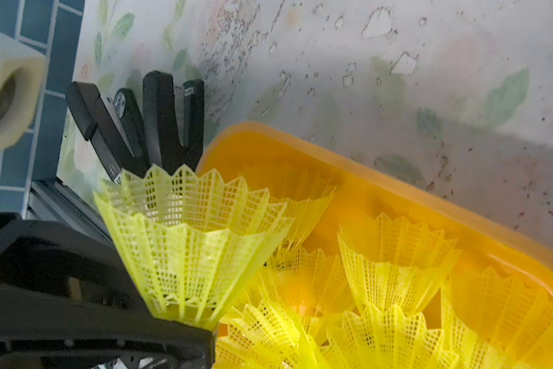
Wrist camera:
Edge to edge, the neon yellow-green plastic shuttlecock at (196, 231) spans 61 mm.
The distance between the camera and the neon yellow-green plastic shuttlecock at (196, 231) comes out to 125 mm.
